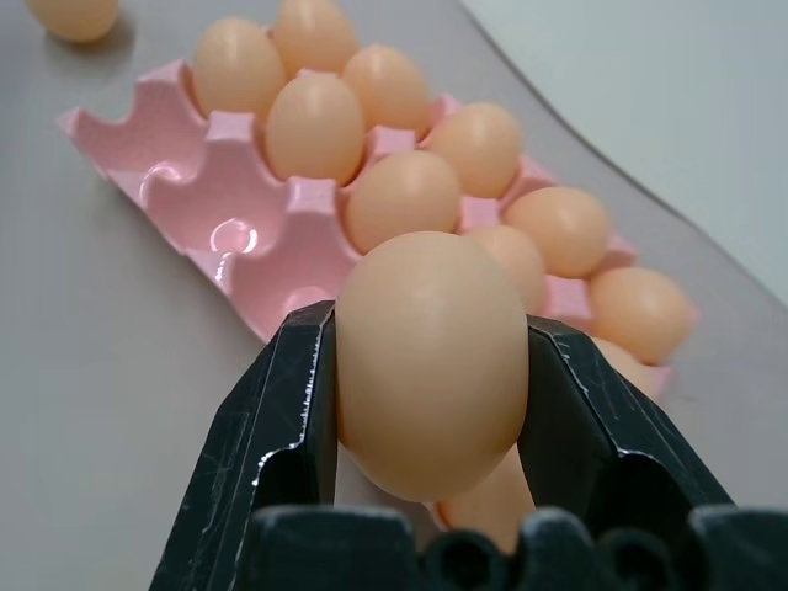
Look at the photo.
Operator: Would you mind estimating how wide the egg is? (Unit: cm) Return JSON.
Robot: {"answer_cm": 3}
Operator: How long is the egg physically? (Unit: cm) Return JSON.
Robot: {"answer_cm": 5}
